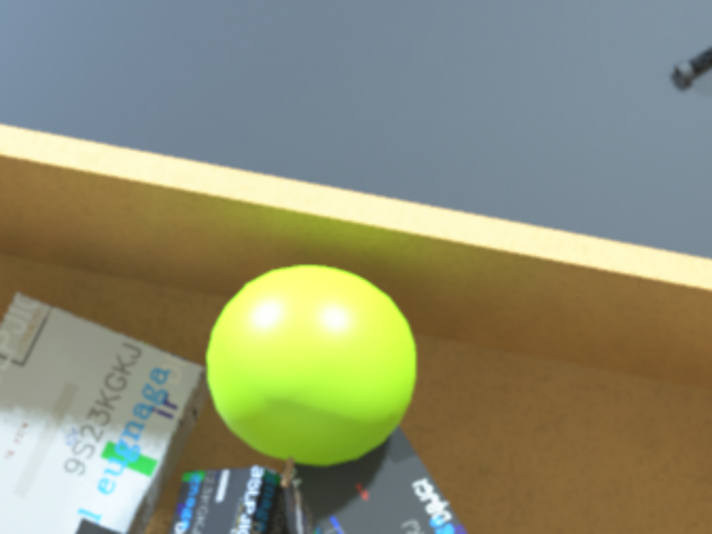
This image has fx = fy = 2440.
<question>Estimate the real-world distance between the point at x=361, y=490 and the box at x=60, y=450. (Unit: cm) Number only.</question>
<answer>13.1</answer>
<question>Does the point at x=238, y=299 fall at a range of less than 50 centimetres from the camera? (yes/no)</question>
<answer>no</answer>
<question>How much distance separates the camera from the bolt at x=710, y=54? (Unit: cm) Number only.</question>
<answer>100.2</answer>
